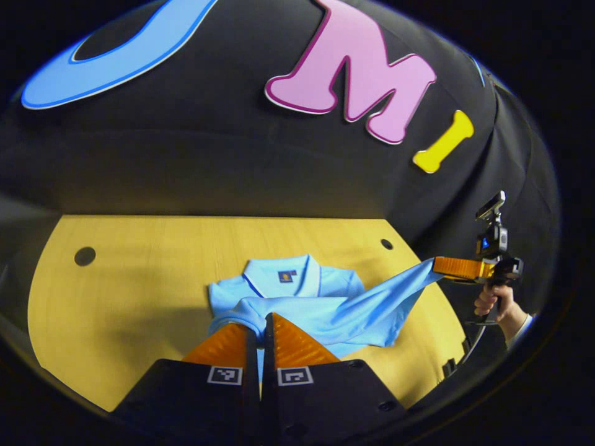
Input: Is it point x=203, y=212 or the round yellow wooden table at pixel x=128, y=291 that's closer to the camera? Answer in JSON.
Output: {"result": "round yellow wooden table at pixel x=128, y=291"}
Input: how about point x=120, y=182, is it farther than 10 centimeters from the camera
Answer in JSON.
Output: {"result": true}
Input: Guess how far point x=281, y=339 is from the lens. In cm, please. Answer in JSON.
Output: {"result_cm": 9.7}
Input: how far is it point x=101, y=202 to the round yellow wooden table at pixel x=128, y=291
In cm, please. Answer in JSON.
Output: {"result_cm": 20.0}
